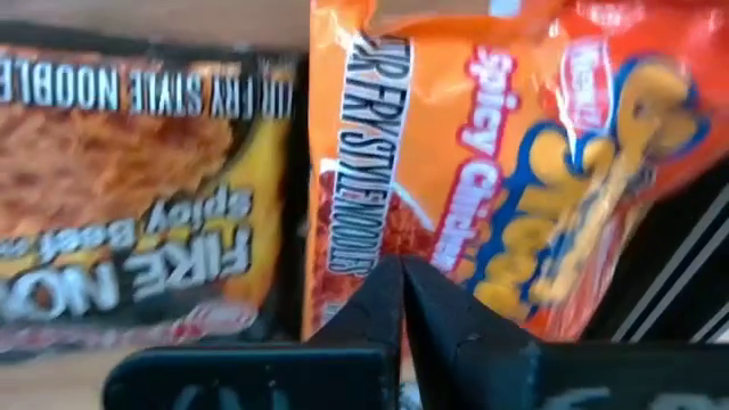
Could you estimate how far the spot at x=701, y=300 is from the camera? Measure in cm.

20

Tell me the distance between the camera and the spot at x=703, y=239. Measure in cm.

17

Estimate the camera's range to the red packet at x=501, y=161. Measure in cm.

11

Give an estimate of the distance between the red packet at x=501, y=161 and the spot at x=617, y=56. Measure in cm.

4

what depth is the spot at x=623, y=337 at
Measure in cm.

22

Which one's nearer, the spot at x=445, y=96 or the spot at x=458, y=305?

spot at x=458, y=305

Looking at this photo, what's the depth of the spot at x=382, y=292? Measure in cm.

8

